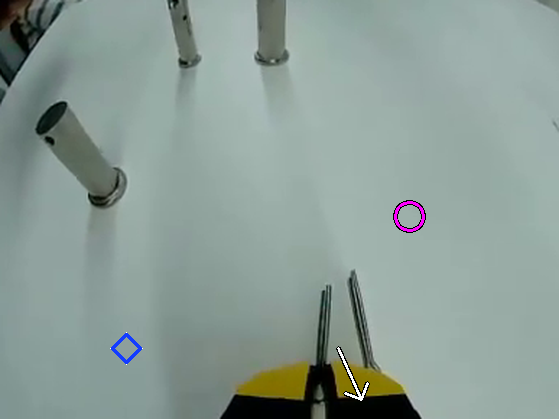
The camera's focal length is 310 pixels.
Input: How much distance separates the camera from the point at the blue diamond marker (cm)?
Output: It's roughly 12.0 cm from the lens.
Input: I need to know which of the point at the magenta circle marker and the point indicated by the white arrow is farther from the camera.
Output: Probably the point at the magenta circle marker.
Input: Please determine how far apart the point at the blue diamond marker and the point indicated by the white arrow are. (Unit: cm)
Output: They're about 10.7 cm apart.
